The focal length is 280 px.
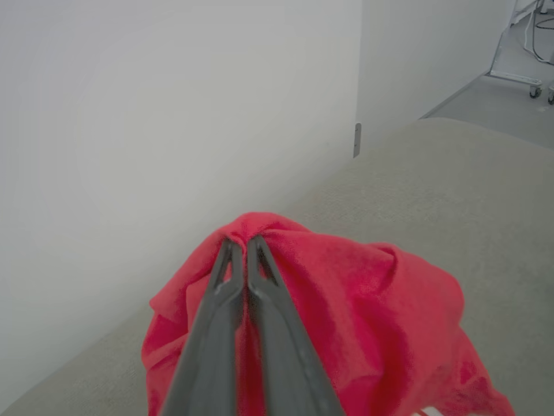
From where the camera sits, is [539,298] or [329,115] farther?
[329,115]

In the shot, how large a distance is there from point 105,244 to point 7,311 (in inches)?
7.18

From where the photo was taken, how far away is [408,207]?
488mm

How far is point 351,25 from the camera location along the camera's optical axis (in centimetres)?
55.9

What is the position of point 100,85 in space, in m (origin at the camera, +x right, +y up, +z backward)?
(-0.228, 0.158, -0.335)

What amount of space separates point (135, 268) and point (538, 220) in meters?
0.663

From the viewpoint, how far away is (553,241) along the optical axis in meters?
0.417

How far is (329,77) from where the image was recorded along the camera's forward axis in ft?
1.937

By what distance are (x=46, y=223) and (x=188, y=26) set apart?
13.70 inches

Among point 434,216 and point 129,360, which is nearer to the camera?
point 129,360

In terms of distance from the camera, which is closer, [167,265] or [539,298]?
[539,298]

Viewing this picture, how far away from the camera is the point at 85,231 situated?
41.7 centimetres

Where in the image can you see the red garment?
(369, 301)

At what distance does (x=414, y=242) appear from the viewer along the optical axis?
1.435 ft

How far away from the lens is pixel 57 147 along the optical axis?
33.6 centimetres

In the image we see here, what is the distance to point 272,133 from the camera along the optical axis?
0.564 meters

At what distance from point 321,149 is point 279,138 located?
0.479 feet

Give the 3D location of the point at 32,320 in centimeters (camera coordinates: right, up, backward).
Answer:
(-41.7, -19.5, -43.4)
